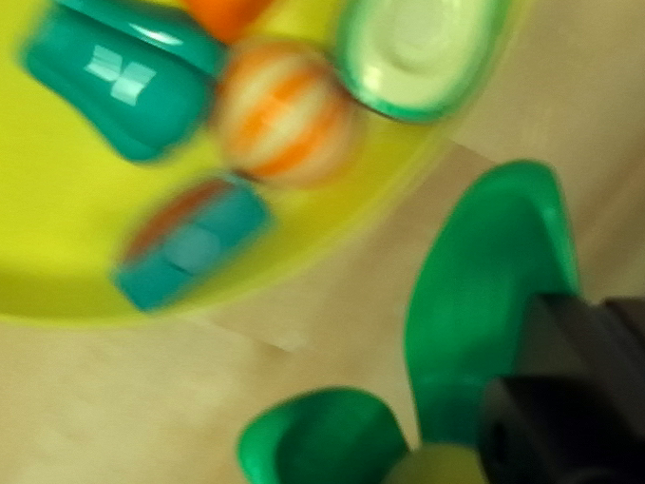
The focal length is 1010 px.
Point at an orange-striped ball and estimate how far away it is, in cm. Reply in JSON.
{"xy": [286, 112], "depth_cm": 30.0}
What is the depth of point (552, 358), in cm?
14.1
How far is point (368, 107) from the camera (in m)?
0.30
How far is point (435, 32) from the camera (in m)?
0.30
